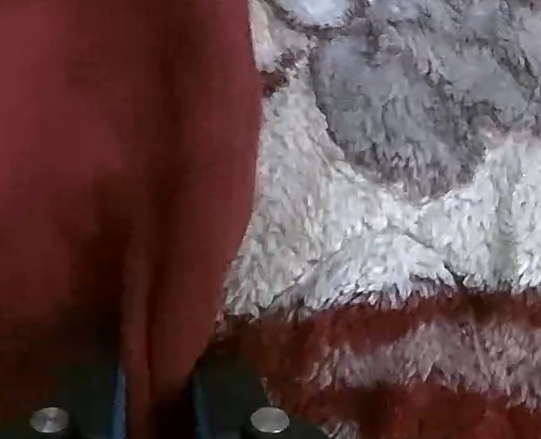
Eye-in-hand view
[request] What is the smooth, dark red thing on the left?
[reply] A piece of draped fabric
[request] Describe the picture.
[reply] A smooth dark red cloth hangs on the left in front of a fluffy white, grey and red textile, with two dark gripper fingers at the bottom.
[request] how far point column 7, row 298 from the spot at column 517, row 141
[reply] Approximately 147 mm
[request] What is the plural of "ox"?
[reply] Oxen
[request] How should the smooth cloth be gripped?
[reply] Pinch a fold gently
